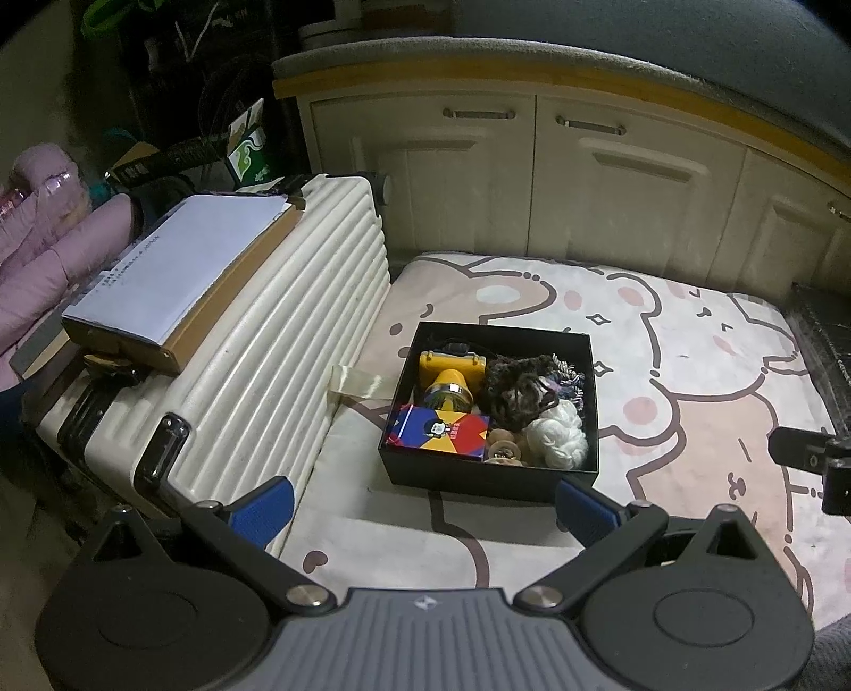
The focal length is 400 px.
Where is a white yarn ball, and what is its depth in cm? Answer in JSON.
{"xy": [559, 438], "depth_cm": 33.4}
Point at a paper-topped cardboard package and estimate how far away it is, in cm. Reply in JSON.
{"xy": [176, 277], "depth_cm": 27.6}
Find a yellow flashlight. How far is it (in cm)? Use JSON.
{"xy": [450, 380], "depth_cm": 41.6}
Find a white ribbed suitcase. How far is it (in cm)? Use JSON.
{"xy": [277, 340], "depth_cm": 34.4}
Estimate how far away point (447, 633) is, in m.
0.05
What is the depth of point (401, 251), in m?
0.70
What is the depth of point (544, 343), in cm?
43.8
